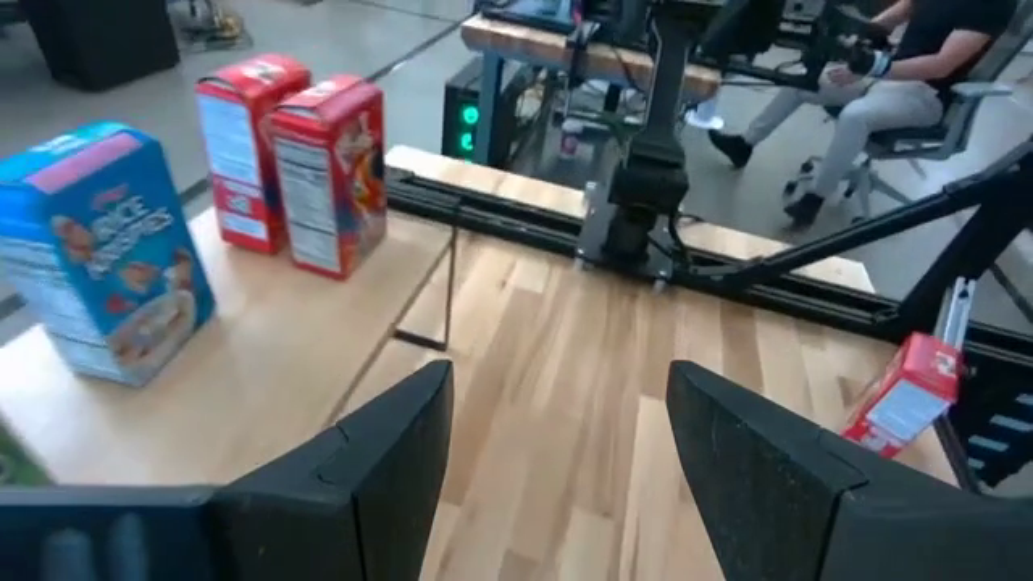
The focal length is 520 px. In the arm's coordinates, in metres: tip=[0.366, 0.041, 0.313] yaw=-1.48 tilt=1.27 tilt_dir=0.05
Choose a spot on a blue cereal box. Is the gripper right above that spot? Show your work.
Blue cereal box: pixel (99, 252)
Going straight down, the gripper lands: below the picture
Offset right in the picture ≈ -0.206 m
Offset up in the picture ≈ 0.134 m
Picture right, in the arm's axes = (cos(yaw), sin(yaw)) = (cos(-1.48), sin(-1.48)) = (0.091, -0.996)
Picture up, in the arm's axes = (-sin(yaw), cos(yaw)) = (0.996, 0.091)
Move = offset right × picture right + offset up × picture up = -0.206 × (0.091, -0.996) + 0.134 × (0.996, 0.091) = (0.115, 0.217) m
Goal = tip + move = (0.366, 0.041) + (0.115, 0.217) = (0.481, 0.258) m
Distance to move = √(0.115² + 0.217²) = 0.246 m
Lined up (within 0.02 m)? 0.246 ≥ 0.02, so no
